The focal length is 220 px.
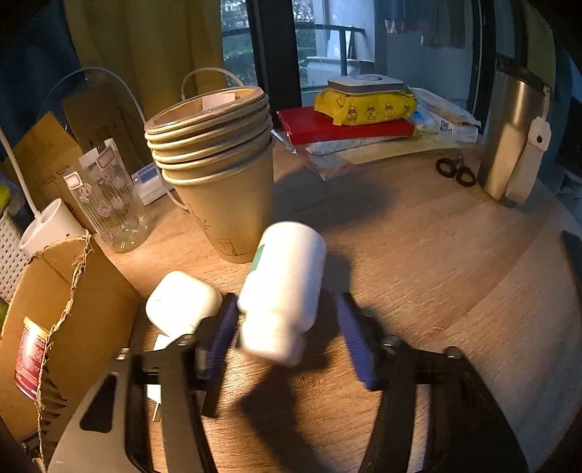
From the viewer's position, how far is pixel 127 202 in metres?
0.17

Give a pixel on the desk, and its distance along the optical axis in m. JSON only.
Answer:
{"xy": [418, 262], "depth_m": 0.148}

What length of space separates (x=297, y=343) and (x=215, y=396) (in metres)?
0.06

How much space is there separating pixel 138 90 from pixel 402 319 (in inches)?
14.97

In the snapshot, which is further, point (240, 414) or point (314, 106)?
point (314, 106)

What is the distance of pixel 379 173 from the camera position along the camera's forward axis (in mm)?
227

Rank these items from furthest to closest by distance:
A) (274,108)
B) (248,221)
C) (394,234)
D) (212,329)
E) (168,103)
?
(274,108), (168,103), (394,234), (248,221), (212,329)

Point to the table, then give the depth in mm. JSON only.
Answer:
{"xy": [437, 255], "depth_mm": 149}

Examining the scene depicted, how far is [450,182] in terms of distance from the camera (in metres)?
0.21

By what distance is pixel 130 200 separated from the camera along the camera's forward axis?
17.4 centimetres

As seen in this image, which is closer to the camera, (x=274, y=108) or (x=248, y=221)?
(x=248, y=221)

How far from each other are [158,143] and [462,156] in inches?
14.59

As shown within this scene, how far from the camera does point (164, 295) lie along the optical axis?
12.8 centimetres

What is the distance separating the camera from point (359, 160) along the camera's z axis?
245 mm

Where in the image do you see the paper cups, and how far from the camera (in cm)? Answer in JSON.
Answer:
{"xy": [215, 164], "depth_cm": 9.9}

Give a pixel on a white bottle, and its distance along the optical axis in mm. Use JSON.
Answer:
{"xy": [282, 291], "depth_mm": 102}

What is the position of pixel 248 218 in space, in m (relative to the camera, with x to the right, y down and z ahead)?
(-0.024, -0.012, 0.137)

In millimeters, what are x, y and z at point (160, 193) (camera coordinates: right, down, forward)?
(-159, -56, 245)

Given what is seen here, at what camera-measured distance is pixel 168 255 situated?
0.18 m

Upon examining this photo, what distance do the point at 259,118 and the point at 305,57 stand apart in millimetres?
2661

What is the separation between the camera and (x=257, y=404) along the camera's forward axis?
0.321 ft
